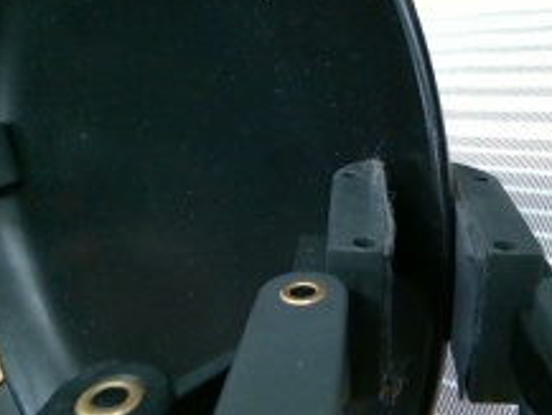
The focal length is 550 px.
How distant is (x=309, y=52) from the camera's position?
0.13 m

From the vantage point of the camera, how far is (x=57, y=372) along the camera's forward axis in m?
0.22

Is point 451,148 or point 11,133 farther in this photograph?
point 451,148

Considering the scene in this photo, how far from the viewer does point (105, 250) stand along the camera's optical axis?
0.663 ft

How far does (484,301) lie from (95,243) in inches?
6.27

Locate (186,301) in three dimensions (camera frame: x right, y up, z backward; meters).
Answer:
(-0.026, -0.029, -0.178)

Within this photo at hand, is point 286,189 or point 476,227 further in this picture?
point 286,189

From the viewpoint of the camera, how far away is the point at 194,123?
0.567 feet

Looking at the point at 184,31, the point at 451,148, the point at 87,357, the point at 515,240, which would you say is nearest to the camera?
the point at 515,240

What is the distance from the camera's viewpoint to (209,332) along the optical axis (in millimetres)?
170

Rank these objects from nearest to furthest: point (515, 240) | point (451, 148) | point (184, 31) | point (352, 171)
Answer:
1. point (515, 240)
2. point (352, 171)
3. point (184, 31)
4. point (451, 148)

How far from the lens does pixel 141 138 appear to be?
189 mm

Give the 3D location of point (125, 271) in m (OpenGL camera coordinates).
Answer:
(-0.049, -0.021, -0.196)

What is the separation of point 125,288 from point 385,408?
119 millimetres

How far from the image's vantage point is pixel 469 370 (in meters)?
0.08

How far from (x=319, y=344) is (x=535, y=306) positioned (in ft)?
0.10

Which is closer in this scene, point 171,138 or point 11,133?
point 171,138

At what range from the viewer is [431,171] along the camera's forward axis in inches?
3.63

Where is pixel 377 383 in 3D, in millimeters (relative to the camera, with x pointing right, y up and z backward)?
(15, -25, -79)

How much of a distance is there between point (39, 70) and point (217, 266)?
10.5 centimetres

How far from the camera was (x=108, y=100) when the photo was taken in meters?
0.20

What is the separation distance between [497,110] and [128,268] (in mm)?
214

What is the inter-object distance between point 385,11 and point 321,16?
0.03m
